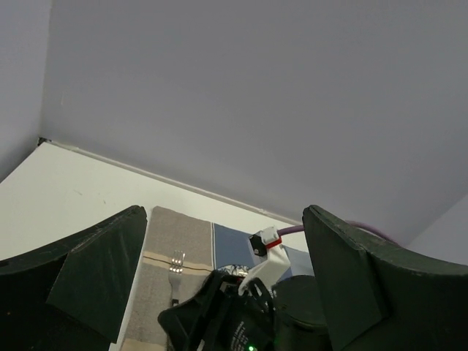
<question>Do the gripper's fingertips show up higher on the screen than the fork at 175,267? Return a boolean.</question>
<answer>True.</answer>
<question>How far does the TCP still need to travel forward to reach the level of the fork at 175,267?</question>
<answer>13.6cm along the approach axis.</answer>
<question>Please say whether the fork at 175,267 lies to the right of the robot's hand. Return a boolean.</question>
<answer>False</answer>
